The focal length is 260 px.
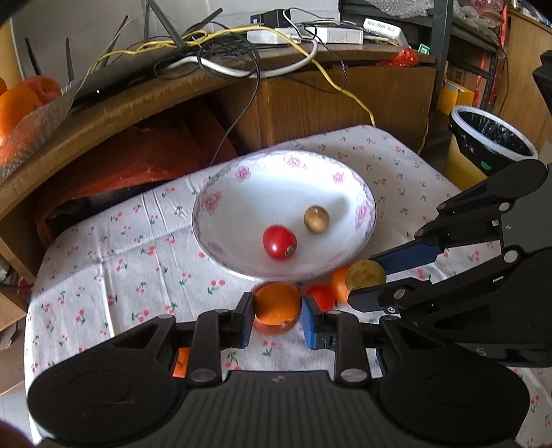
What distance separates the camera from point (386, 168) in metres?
0.327

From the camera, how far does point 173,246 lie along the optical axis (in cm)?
26.3

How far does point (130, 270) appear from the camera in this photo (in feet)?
0.799

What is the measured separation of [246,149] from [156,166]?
0.192m

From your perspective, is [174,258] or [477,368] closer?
[477,368]

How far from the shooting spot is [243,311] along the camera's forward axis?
0.120 metres

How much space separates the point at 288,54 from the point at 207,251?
275mm

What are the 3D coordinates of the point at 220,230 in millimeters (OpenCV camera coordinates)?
(-58, -9, 259)

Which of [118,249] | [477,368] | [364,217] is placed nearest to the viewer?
[477,368]

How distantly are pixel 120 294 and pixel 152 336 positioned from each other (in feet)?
0.601

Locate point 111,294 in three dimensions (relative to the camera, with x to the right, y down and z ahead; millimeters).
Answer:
(-172, 58, 224)

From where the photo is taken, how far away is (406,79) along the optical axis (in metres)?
0.392

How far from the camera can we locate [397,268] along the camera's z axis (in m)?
0.168

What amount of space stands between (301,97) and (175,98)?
182 mm

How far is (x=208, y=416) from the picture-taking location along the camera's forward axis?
4.3 cm

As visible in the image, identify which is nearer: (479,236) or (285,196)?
(479,236)

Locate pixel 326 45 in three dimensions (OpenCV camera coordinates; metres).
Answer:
(0.091, -0.350, 0.362)

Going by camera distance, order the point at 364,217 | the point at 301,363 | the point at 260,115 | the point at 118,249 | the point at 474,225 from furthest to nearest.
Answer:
1. the point at 260,115
2. the point at 118,249
3. the point at 364,217
4. the point at 301,363
5. the point at 474,225

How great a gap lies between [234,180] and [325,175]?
10.8cm

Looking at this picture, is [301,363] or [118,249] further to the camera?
[118,249]

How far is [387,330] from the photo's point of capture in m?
0.085

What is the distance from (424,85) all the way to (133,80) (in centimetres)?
56.3

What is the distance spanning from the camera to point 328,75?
12.47 inches
